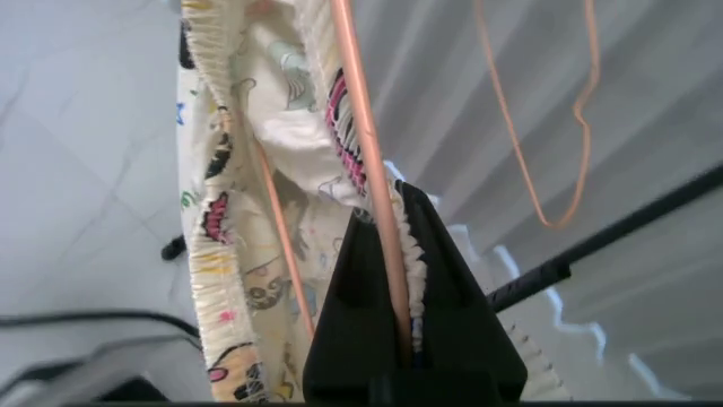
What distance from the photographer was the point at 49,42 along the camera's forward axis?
4.363ft

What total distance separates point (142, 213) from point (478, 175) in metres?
1.08

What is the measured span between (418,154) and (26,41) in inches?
58.19

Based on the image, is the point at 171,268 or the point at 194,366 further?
the point at 171,268

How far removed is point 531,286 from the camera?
58.5cm

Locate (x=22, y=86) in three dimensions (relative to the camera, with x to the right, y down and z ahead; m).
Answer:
(-1.137, -0.390, 1.208)

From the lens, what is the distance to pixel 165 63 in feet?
4.73

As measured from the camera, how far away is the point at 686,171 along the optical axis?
2.865 ft

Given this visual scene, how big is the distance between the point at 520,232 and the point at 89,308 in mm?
1312

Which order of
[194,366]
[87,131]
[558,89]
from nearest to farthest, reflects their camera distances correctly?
[194,366] < [558,89] < [87,131]

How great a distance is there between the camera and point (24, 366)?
87.1 cm

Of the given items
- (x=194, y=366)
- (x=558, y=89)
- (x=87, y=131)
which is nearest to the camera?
(x=194, y=366)

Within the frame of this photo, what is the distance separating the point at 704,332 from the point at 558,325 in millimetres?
379

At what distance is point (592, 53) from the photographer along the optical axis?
0.85 metres

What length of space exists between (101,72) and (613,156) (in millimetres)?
1698

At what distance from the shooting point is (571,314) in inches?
49.98

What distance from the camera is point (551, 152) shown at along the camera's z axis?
1033 millimetres

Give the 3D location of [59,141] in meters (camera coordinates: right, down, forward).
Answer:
(-0.966, -0.196, 1.154)

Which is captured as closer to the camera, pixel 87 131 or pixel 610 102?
pixel 610 102

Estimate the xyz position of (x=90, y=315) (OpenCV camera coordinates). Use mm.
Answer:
(-716, 299, 957)

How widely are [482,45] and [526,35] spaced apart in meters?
0.12

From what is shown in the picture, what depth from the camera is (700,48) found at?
737 mm

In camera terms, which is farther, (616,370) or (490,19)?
(616,370)
